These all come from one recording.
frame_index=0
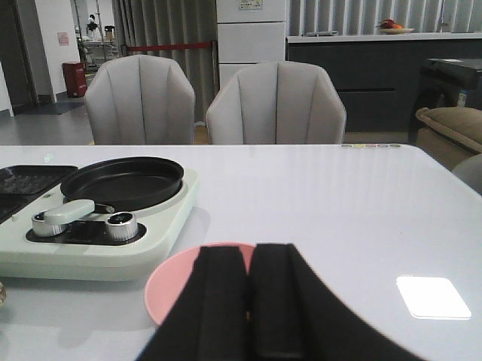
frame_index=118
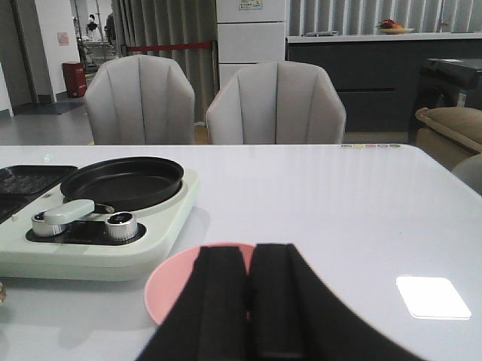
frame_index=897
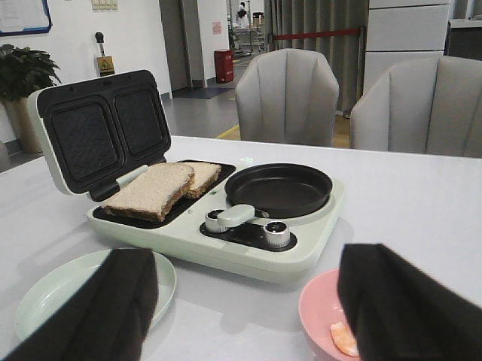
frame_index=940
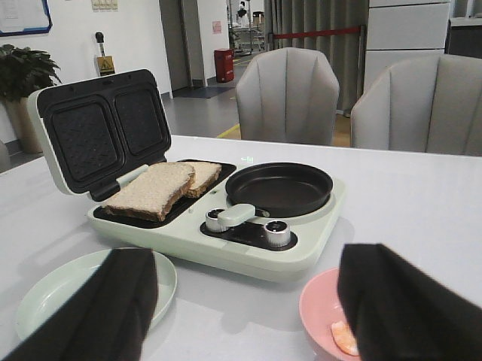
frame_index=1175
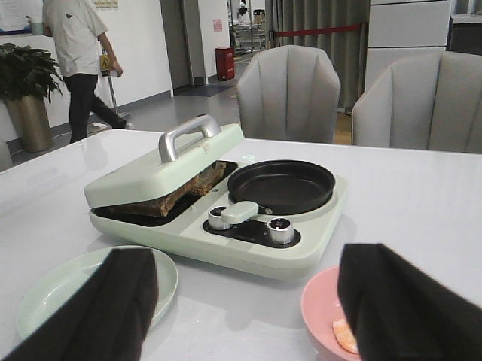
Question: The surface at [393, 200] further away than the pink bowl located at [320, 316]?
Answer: yes

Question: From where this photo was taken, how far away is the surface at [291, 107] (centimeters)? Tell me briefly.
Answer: Its depth is about 184.7 cm.

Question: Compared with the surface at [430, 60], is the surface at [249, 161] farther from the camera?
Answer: no

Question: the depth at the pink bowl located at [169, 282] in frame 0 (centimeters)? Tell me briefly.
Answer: That's 35.2 cm.

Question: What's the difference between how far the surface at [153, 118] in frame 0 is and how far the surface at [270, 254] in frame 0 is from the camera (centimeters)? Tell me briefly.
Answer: 168.8 cm behind.

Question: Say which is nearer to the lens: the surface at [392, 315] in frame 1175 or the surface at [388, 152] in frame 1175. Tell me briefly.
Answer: The surface at [392, 315] in frame 1175 is closest.

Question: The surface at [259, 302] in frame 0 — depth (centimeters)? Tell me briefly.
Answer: The surface at [259, 302] in frame 0 sits about 8.8 cm away.

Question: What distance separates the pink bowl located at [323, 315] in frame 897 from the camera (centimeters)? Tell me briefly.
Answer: Roughly 38.6 cm from the viewpoint.

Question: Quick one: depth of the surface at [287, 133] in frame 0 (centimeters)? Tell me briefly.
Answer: Maybe 134.2 cm.

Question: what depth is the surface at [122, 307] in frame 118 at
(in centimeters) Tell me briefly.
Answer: 38.8 cm.

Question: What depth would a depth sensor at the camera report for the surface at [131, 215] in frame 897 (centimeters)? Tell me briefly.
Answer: The camera is 54.0 cm from the surface at [131, 215] in frame 897.

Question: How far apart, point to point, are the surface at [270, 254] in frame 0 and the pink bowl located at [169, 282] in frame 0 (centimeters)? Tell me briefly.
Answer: Roughly 26.8 cm.

